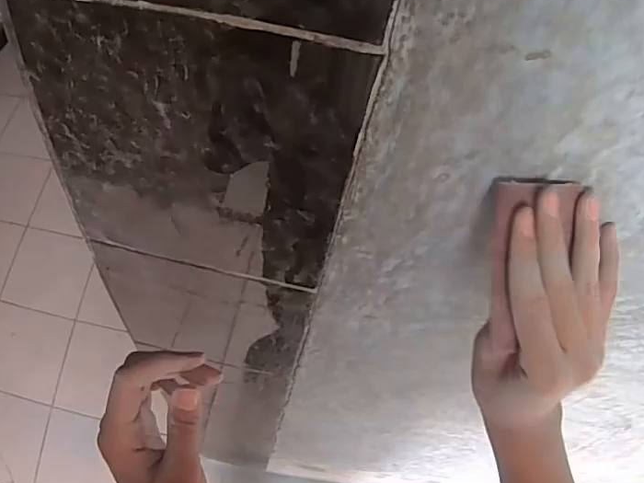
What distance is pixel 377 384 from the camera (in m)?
0.645

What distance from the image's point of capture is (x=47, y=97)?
304 mm

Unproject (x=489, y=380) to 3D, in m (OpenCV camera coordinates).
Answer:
(0.105, 0.090, 0.342)

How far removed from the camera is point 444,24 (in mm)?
223

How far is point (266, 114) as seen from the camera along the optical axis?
0.289 m

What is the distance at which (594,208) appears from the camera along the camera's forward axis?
0.967ft

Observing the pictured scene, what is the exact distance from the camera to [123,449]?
31.8 cm

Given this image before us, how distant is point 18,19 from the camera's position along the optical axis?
251 mm

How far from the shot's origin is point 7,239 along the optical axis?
6.184 feet

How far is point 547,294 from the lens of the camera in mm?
300
